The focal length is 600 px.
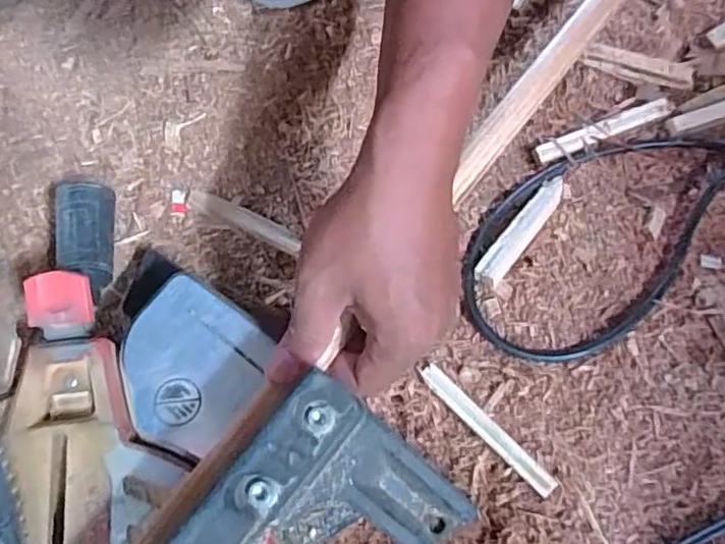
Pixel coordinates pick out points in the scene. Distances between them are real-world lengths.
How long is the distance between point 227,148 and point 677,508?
0.408 metres

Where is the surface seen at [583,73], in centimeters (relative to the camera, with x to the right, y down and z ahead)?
(17.7, -15.8, 48.1)

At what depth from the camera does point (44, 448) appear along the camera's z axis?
0.339 metres

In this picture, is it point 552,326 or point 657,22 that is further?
point 657,22

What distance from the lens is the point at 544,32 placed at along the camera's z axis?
492 millimetres

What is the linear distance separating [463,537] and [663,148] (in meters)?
0.325

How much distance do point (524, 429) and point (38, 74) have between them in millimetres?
461

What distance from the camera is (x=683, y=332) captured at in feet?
1.385

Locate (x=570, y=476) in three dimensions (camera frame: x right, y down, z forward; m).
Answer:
(0.135, 0.132, 0.391)

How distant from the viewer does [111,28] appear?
1.644ft

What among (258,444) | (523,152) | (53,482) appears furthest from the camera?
(523,152)

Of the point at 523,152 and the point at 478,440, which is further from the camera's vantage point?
the point at 523,152

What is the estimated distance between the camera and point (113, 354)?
366 mm

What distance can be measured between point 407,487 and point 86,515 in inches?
7.33

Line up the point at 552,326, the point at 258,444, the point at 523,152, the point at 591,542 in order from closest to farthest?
the point at 258,444 < the point at 591,542 < the point at 552,326 < the point at 523,152

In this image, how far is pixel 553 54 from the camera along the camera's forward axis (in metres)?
0.403

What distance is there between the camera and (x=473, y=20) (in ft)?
0.955

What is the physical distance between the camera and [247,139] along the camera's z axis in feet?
1.558

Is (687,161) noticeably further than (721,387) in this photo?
Yes

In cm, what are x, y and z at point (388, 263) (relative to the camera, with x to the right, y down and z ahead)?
(1.3, -0.4, 29.3)

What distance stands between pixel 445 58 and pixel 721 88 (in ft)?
1.016

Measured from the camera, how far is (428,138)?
294mm

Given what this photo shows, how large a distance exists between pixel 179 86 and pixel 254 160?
87 millimetres
